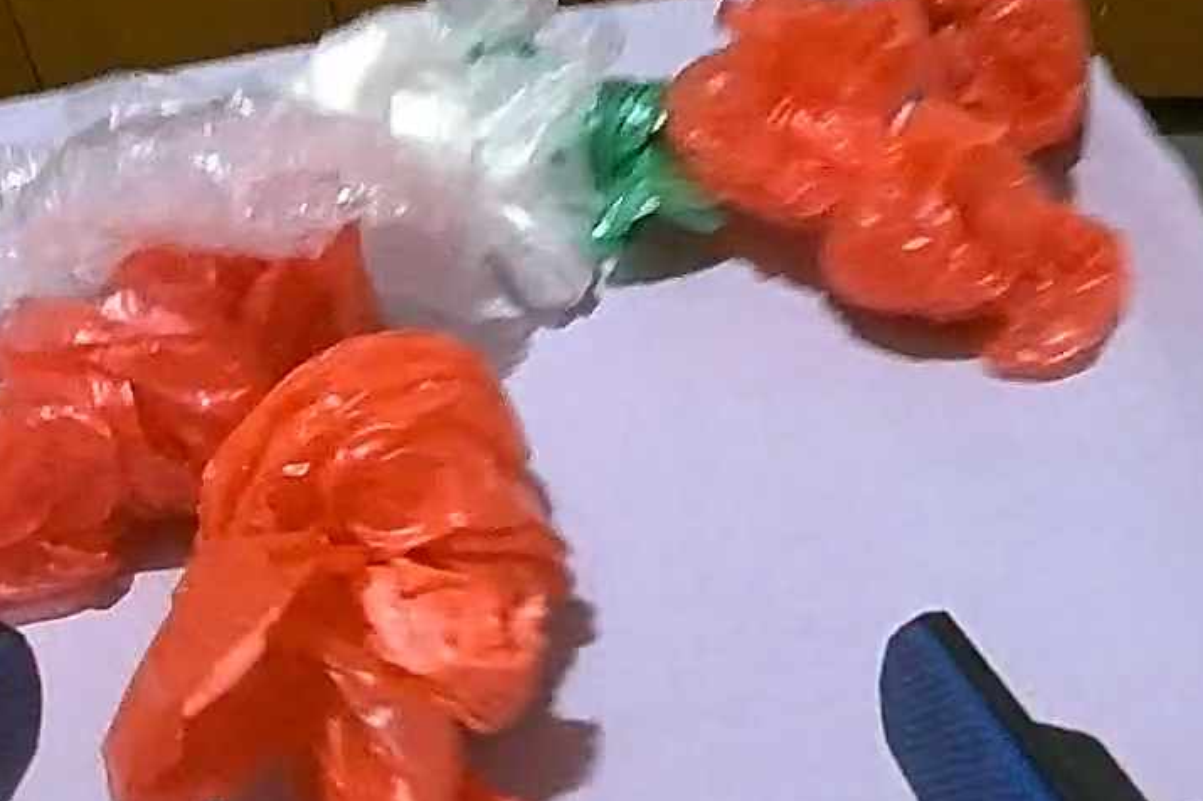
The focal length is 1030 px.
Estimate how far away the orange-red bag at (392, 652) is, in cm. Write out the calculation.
Real span ≈ 5.7 cm
Edge pixels: (185, 574), (529, 704)
Span in the image = √((529 - 185)² + (704 - 574)²) = 368 px
Depth = focal length × real span / span in the image = 1030 × 5.7 / 368 = 16.0 cm
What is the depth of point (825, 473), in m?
0.23
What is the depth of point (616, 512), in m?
0.23
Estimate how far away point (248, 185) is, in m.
0.20
